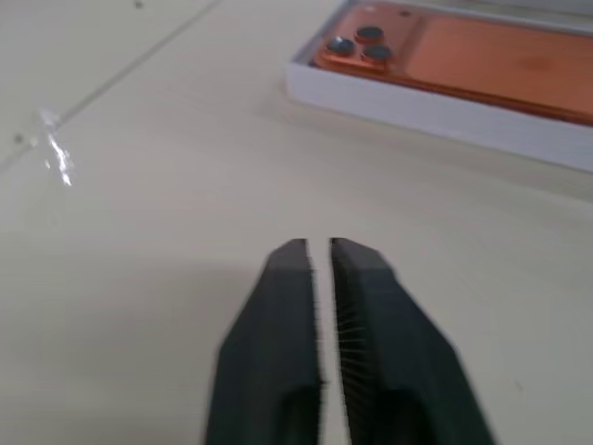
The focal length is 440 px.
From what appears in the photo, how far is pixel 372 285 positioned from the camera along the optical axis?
7.6 centimetres

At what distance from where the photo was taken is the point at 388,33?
0.23 meters

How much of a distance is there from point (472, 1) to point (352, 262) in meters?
0.30

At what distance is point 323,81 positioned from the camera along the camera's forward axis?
21.6 centimetres

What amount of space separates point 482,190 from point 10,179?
210mm

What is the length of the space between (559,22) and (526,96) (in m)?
0.13

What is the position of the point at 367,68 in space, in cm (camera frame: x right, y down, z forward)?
(3.4, -7.4, 20.9)

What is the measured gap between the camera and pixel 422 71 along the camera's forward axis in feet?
0.68

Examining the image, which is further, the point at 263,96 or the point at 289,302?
the point at 263,96

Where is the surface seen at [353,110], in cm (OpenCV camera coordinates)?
(2.9, -5.7, 22.0)

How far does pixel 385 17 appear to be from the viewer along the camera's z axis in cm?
24.0

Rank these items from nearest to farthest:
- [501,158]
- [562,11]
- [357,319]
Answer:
[357,319] → [501,158] → [562,11]

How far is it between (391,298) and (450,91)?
0.15 meters

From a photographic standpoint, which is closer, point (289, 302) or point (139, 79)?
point (289, 302)

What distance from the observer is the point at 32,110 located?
23.2 cm

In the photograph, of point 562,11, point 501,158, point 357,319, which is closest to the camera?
point 357,319

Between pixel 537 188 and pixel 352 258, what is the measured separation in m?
0.13

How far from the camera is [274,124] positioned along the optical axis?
217 mm

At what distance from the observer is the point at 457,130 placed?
0.665ft

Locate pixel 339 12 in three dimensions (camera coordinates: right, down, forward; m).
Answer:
(0.024, -0.120, 0.247)

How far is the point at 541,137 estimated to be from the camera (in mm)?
188

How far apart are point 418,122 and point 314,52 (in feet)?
0.21

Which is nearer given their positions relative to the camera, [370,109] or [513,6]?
[370,109]
